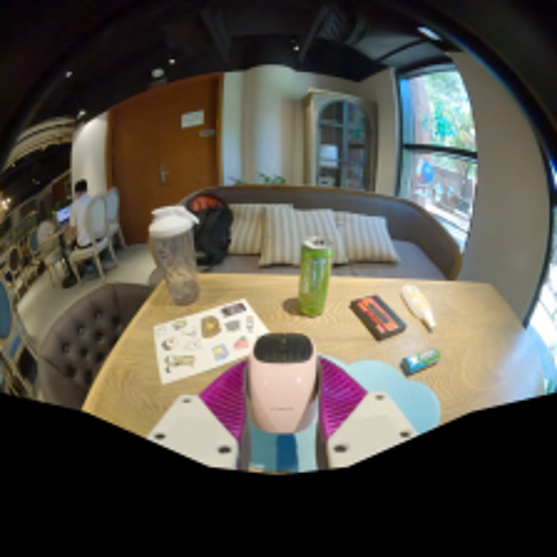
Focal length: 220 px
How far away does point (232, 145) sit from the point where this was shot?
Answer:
~2.43 meters
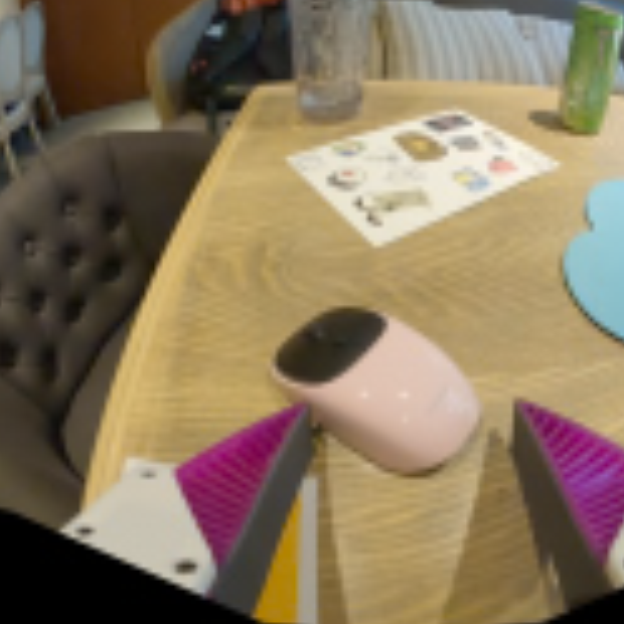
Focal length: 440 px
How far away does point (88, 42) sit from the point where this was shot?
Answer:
~2.48 meters
